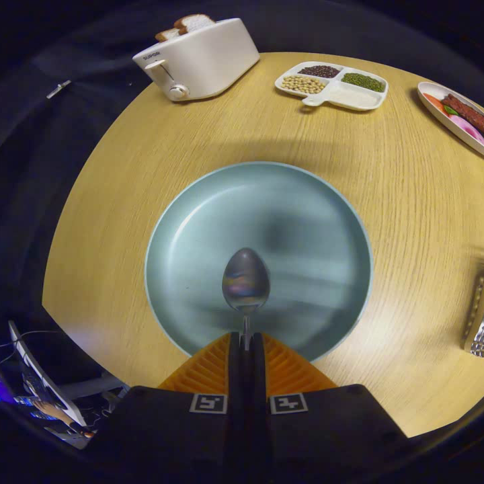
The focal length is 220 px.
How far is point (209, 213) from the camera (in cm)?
21.4
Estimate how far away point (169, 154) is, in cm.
27.0
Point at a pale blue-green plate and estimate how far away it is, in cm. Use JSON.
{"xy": [190, 222], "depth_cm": 21.5}
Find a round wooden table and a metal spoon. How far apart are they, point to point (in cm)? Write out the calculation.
Round wooden table: at (418, 215), depth: about 16.8 cm
Metal spoon: at (246, 281), depth: about 14.7 cm
Offset across the image: about 18.1 cm
Depth offset = 16.8 - 14.7 = 2.1 cm
Distance = sqrt(offset across the image^2 + depth offset^2) = sqrt(18.1^2 + 2.1^2) = 18.2 cm
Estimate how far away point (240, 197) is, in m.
0.210
